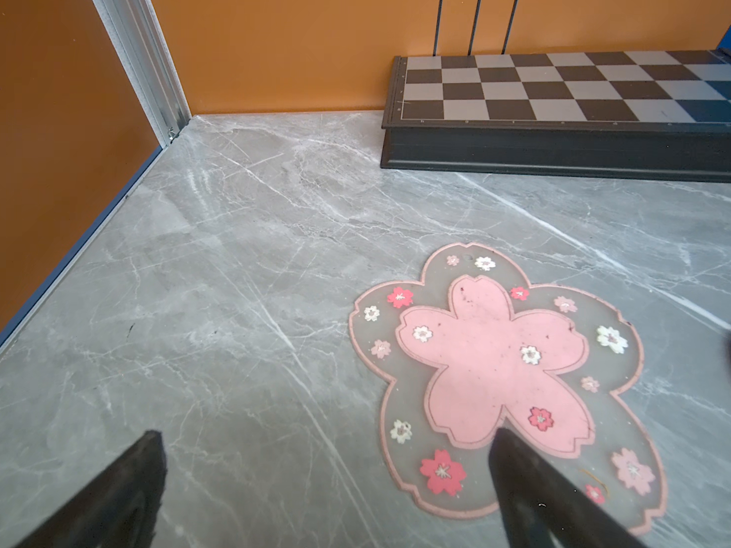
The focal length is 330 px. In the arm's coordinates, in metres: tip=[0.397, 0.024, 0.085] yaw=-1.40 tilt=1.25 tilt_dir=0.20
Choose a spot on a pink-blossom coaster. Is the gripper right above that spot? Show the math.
Pink-blossom coaster: at (490, 349)
Where the gripper would land: (337, 510)
Offset right in the image ≈ 0.088 m
Offset up in the image ≈ 0.066 m
Image right, in the arm's axes = (cos(yaw), sin(yaw)) = (cos(-1.40), sin(-1.40)) = (0.170, -0.985)
Image up, in the arm's axes = (-sin(yaw), cos(yaw)) = (0.985, 0.170)
Move = offset right * image right + offset up * image up = 0.088 * (0.170, -0.985) + 0.066 * (0.985, 0.170) = (0.080, -0.075) m
Goal = tip + move = (0.397, 0.024) + (0.080, -0.075) = (0.477, -0.051) m
Distance to move = sqrt(0.080^2 + (-0.075)^2) = 0.110 m
Lined up (within 0.02 m)? 0.110 >= 0.02, so no
